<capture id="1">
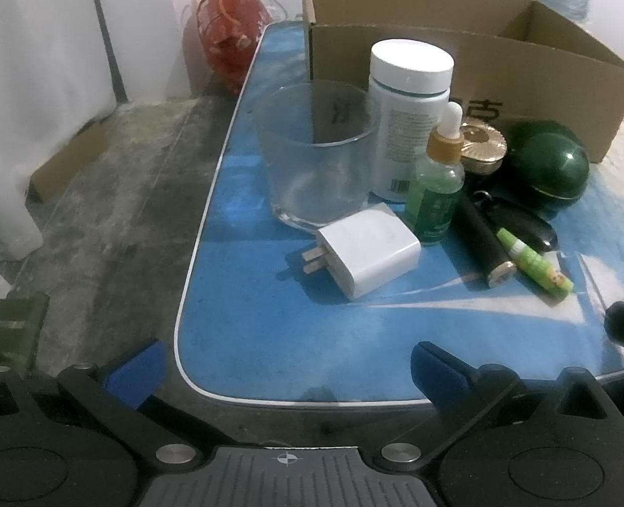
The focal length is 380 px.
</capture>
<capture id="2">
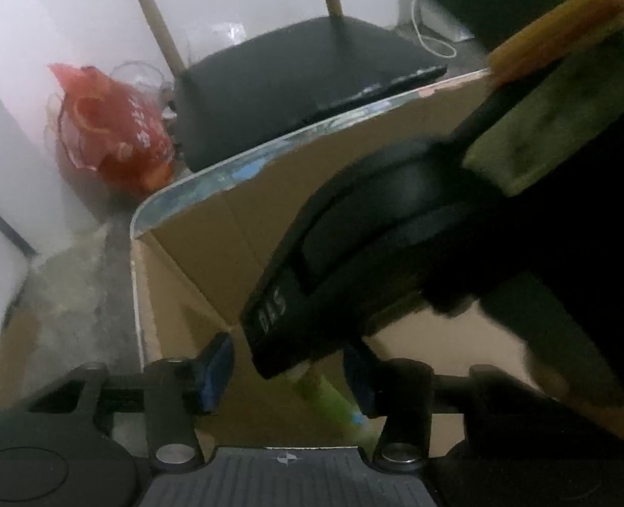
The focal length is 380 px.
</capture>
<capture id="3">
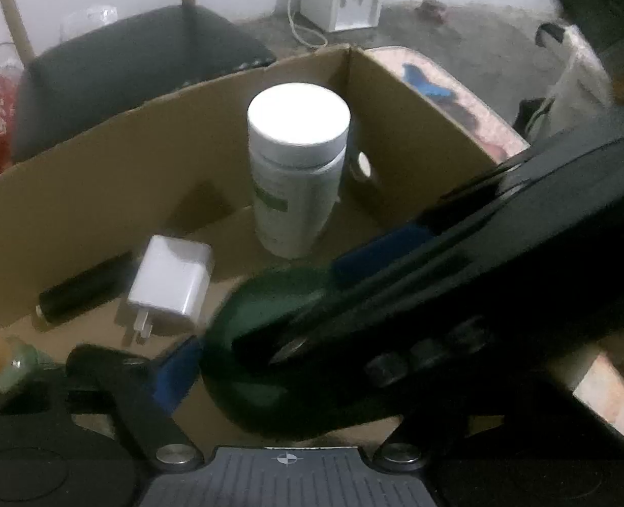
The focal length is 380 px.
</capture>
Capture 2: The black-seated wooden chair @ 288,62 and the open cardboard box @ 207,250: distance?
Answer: approximately 48.0cm
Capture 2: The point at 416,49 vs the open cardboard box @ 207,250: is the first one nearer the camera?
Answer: no
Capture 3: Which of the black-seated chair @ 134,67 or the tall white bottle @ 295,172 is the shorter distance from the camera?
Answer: the tall white bottle
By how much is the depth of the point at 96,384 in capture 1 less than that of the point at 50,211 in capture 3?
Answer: 9.5cm
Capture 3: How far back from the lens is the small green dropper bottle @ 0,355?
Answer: approximately 13.2cm
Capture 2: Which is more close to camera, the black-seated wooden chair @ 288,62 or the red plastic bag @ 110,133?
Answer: the black-seated wooden chair
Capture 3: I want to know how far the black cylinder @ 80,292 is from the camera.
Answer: approximately 21.0cm
